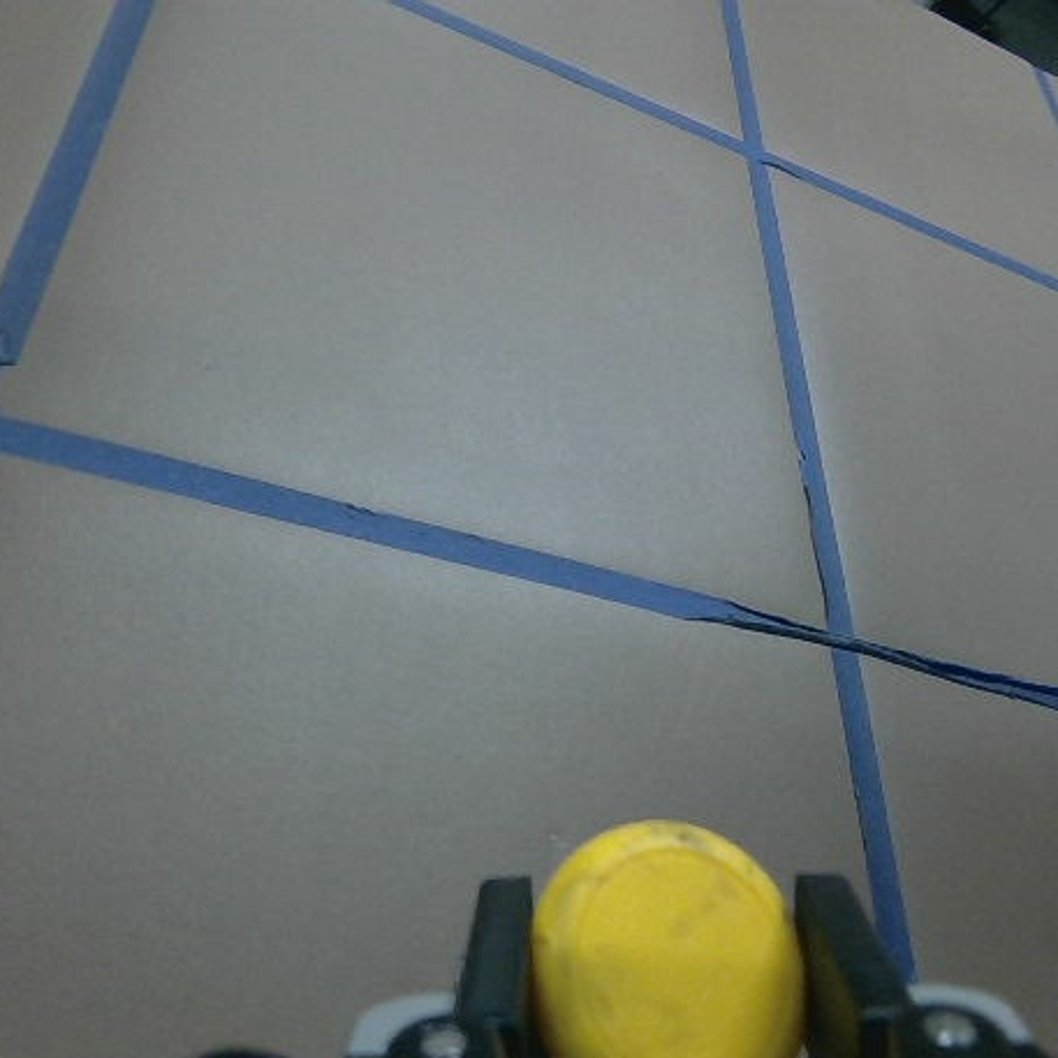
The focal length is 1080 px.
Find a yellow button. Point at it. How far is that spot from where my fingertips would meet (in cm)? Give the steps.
Where the fingertips would meet: pixel (660, 943), depth ≈ 16.0 cm
Yellow button: pixel (667, 964), depth ≈ 13.5 cm
Ahead = object depth − fingertip depth = 13.5 − 16.0 = -2.5 cm
Right of the fingertips ≈ -0.1 cm
Down from the fingertips ≈ -0.7 cm
Distance = √(ahead² + right² + down²) = √((-2.5)² + (-0.1)² + (-0.7)²) = 2.6 cm
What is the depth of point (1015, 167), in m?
0.572
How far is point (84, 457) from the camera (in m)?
0.246
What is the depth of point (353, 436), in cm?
28.3
